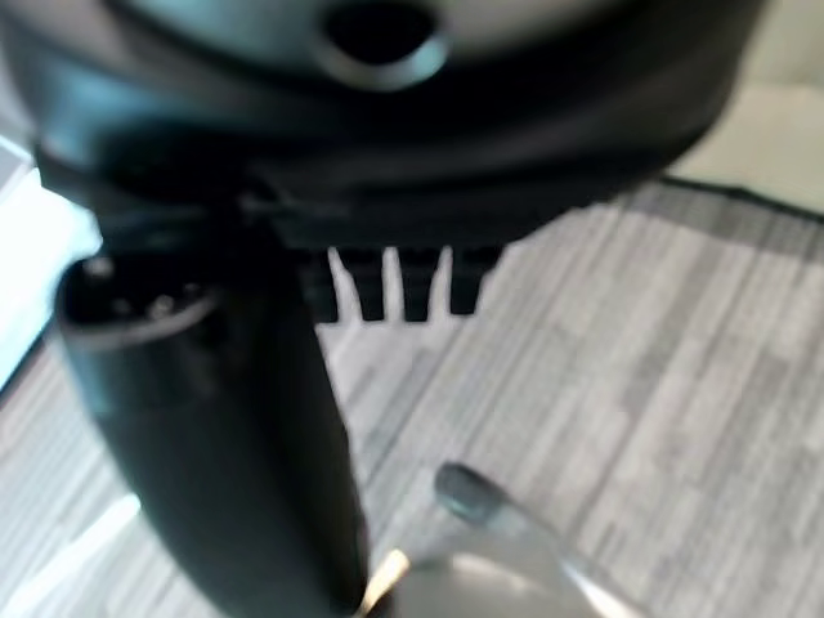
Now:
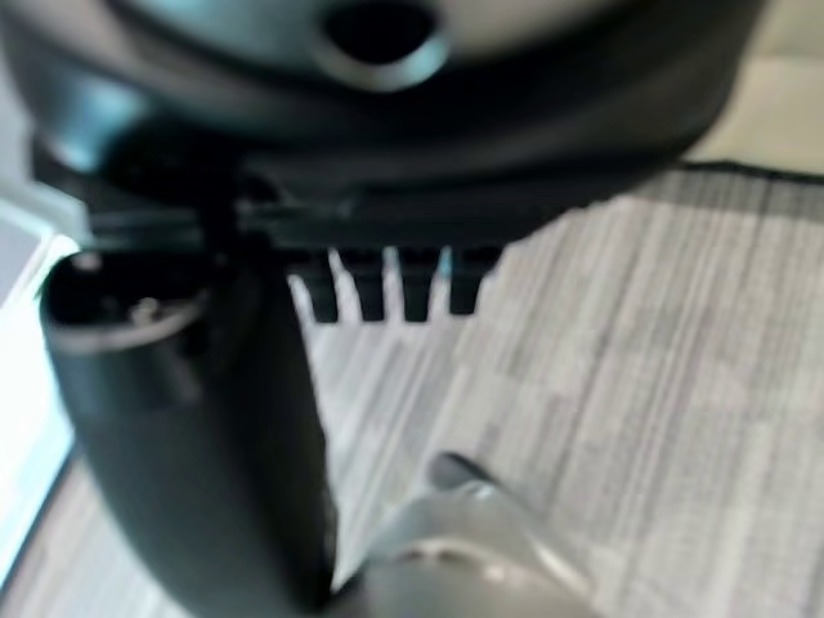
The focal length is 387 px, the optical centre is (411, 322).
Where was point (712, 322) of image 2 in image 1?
[552, 304]
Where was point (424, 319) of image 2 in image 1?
on the gripper
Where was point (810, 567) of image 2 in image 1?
[571, 505]
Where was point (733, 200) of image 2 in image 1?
hidden
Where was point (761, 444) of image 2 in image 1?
[560, 406]
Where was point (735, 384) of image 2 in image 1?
[555, 356]
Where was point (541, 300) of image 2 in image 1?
hidden
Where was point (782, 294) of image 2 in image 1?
[610, 287]
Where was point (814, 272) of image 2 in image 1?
[641, 272]
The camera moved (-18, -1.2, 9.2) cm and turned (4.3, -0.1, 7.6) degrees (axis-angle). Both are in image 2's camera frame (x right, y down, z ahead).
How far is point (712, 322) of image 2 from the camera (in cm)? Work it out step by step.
Match in image 1: (552, 304)
Lens distortion: small
With the camera's turn undone = (552, 304) rotated by (-4.3, 0.1, -7.6) degrees = (551, 314)
Disparity in x = 551 - 712 = -161 px
Pixels from centre = 551 - 411 = 140 px
Depth = (focal length × move right - pixels from centre × move ahead) / disparity = (387 × (-18) - 140 × 9.2) / (-161) = (-6966 - 1288) / (-161) = -8254 / (-161) = 51.3 cm
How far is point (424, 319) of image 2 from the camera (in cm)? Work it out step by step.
Match in image 1: it moves with the camera, so can't triangulate
Depth by eye ≈ 13.8 cm
